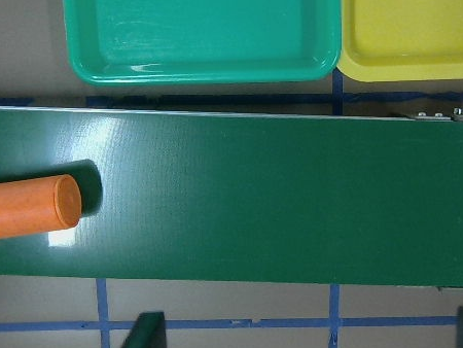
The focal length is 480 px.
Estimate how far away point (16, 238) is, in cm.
42.2
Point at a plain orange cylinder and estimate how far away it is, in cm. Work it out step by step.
Location: (8, 209)
Edges: (17, 181), (25, 233)
Size in the image = √((25 − 17)² + (233 − 181)²) = 53 px
True size ≈ 4.3 cm
Distance = focal length × true size / size in the image = 480 × 4.3 / 53 = 38.9 cm
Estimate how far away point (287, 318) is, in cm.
51.1
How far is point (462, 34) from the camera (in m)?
0.464
